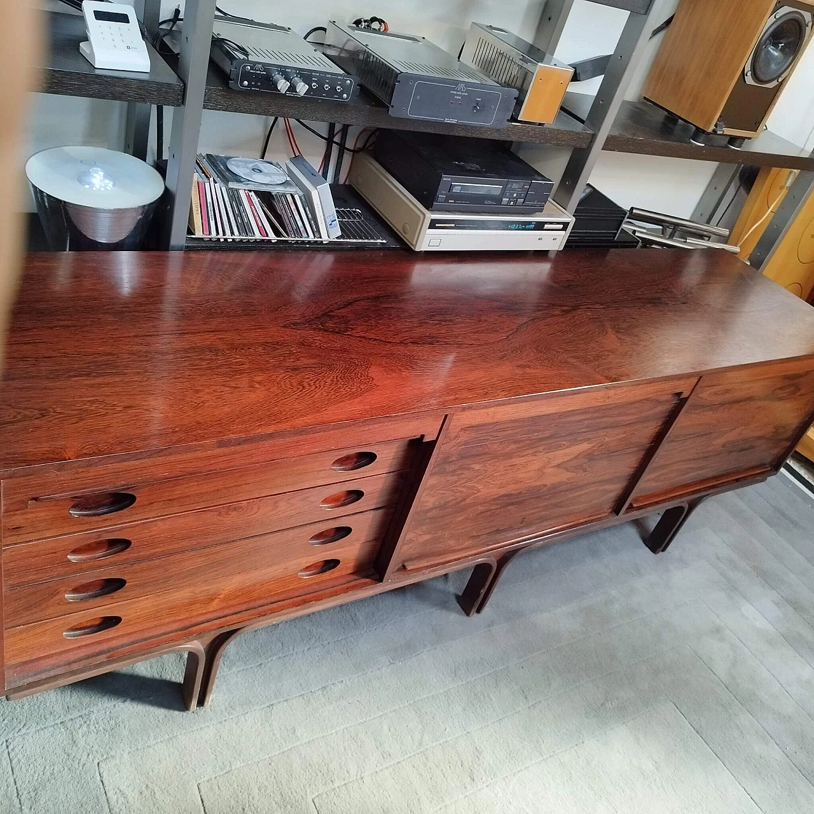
Input: Please estimate the real-world length of the black power amplifier at [420, 77], taking its longest visible dimension.
Output: 0.3 metres
Input: How far away does the black power amplifier at [420, 77] sit from the point where this was shot?
Output: 2.0 metres
Input: Can u tell how long the dark shelf at [379, 116] is
Output: 0.7 metres
Input: The length of the cd disc is what?
Output: 0.1 metres
